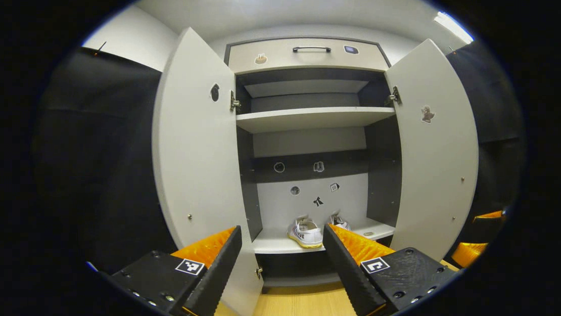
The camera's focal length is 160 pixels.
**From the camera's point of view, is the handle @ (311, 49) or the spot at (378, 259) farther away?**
the handle @ (311, 49)

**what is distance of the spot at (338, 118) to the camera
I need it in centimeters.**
46.9 centimeters

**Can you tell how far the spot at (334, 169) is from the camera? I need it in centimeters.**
64.9 centimeters

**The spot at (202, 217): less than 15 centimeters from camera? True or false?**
false

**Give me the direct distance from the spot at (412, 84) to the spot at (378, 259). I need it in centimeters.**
42.9 centimeters

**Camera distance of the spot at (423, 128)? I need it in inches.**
10.4 inches

